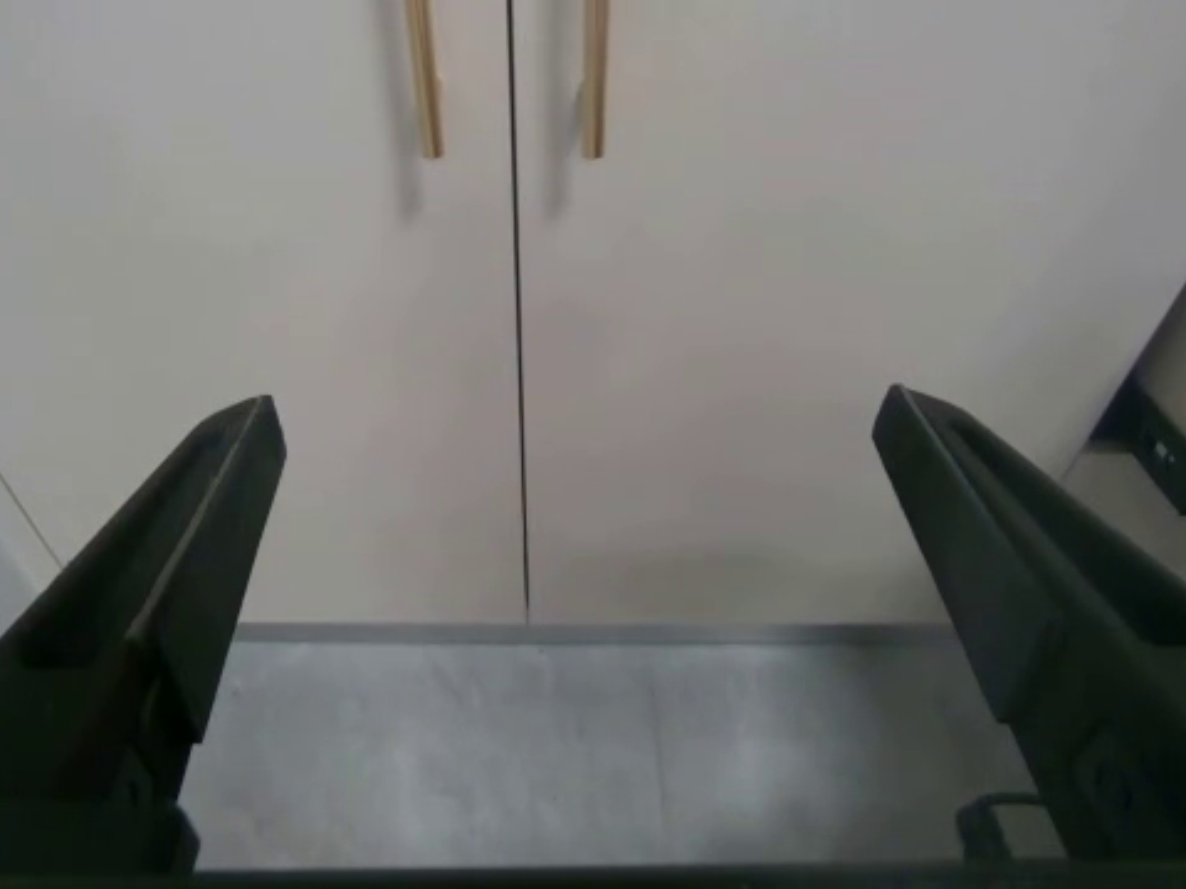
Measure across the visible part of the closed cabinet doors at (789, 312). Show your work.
True size ≈ 35.7 cm
Opposite edges: (525, 312), (1164, 312)
Size in pixels = 1164 - 525 = 639 px
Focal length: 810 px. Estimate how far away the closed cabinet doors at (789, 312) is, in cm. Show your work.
Distance from the camera = focal length · true size / size in pixels = 810 · 35.7 / 639 = 45.3 cm
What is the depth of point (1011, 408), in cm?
48.9
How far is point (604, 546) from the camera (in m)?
0.56
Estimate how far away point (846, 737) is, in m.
0.68
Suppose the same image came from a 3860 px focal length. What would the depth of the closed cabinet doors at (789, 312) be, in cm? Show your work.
Distance from the camera = focal length · true size / size in pixels = 3860 · 35.7 / 639 = 215.7 cm
